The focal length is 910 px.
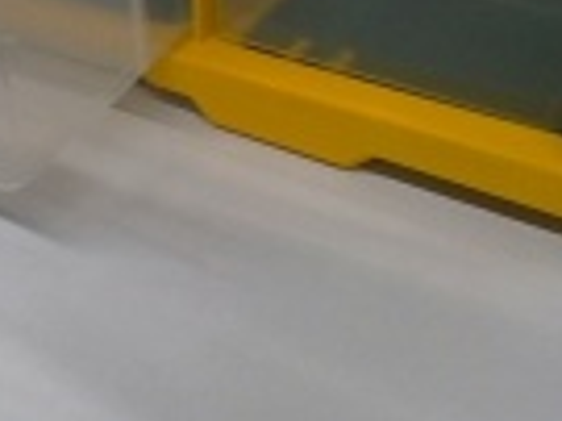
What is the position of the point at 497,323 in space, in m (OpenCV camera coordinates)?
(0.052, 0.028, 0.249)

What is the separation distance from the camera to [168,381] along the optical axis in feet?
0.746

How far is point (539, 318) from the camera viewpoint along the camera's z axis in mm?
250

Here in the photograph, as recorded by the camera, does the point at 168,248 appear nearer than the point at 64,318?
No

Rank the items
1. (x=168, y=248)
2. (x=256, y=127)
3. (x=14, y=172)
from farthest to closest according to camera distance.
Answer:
(x=256, y=127), (x=168, y=248), (x=14, y=172)

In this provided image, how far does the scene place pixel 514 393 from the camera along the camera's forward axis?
23.2 centimetres

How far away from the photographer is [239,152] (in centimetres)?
29.9

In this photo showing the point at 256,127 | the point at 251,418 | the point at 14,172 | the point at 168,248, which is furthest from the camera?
the point at 256,127

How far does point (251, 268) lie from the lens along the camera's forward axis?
0.848ft

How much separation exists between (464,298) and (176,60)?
4.59 inches

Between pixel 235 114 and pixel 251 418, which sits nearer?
pixel 251 418

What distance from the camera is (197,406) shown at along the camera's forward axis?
22.2 centimetres

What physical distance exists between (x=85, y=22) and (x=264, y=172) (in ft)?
0.253

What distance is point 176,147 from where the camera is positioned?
0.300 m

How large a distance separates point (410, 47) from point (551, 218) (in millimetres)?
62

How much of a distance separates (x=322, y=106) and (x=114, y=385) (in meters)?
0.110

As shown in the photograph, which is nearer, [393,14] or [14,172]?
[14,172]

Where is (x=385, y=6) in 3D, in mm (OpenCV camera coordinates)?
(29, -59, 274)

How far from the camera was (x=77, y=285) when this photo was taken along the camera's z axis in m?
0.250

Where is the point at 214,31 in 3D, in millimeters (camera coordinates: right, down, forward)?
(-23, -60, 307)

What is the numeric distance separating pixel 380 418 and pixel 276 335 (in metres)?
0.033

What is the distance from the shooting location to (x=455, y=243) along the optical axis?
0.888 ft

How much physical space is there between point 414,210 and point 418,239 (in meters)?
0.012
